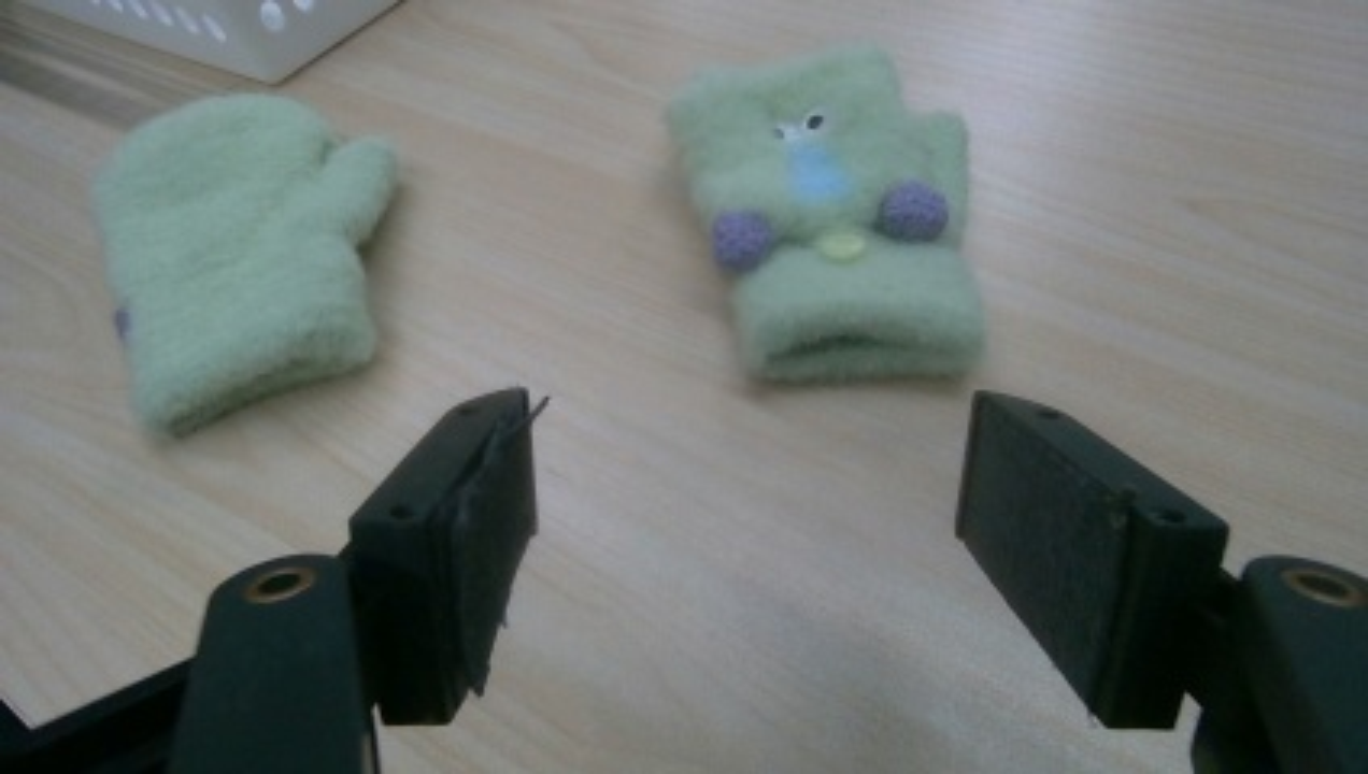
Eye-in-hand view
### Given a maximum jaw aperture of 0.05 metres, is the green felt toy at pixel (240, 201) narrow enough to be grasped between the jaws?
No.

### Vertical direction only, in the image: which way is the white basket at pixel (259, 40) from the green felt toy, up or down?
Up.

### In which horizontal direction must the white basket at pixel (259, 40) be translated to be centred in the frame?
Right.

### Should the green felt toy be moved right or left so that it lands in the horizontal middle of the photo?
Right.

